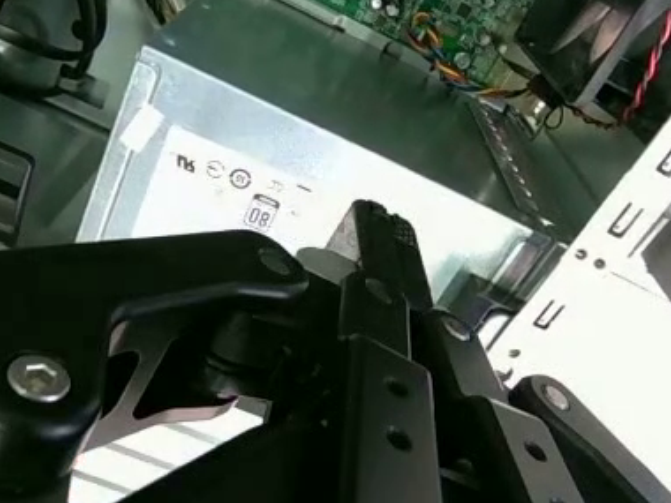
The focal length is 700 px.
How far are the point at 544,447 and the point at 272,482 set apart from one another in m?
0.04

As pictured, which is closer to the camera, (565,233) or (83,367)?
(83,367)

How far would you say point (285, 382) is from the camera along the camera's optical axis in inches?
4.37

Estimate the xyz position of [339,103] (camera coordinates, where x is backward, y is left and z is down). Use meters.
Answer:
(-0.240, -0.001, -0.050)

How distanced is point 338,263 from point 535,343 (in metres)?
0.11

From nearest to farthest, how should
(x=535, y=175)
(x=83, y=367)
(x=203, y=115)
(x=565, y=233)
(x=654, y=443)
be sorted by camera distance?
(x=83, y=367), (x=203, y=115), (x=565, y=233), (x=535, y=175), (x=654, y=443)

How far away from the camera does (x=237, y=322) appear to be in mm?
107

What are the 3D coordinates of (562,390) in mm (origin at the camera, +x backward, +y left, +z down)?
(-122, -40, 24)

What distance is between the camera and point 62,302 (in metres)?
0.09

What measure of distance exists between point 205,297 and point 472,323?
142 mm

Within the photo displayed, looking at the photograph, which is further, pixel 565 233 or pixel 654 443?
pixel 654 443

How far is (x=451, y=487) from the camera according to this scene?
9.1 cm

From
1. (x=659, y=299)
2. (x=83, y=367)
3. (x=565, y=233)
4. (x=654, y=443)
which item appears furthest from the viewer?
(x=654, y=443)

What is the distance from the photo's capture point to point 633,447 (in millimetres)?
481

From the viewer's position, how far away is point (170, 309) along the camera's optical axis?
95mm

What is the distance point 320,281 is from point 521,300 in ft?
0.39

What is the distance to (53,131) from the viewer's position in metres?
0.34

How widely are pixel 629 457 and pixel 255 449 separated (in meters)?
0.06

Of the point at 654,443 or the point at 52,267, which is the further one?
the point at 654,443

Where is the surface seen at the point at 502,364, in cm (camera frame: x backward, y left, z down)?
(-23.1, -5.5, 3.7)

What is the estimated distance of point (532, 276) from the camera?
22.7 cm

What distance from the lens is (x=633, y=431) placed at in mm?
474

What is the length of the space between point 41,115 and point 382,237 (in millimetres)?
262
